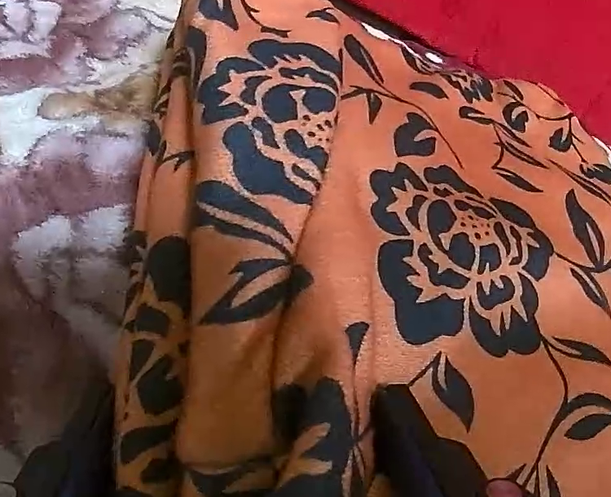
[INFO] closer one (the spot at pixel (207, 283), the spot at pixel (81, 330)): The spot at pixel (207, 283).
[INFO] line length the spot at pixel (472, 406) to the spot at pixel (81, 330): 0.111 meters.
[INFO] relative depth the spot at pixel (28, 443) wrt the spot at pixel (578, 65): -0.349 meters.
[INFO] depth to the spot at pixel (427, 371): 0.121 meters.
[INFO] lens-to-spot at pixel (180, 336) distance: 0.105 meters.
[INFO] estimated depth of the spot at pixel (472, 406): 0.121 meters.
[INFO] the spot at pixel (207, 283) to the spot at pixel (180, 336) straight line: 0.013 meters.
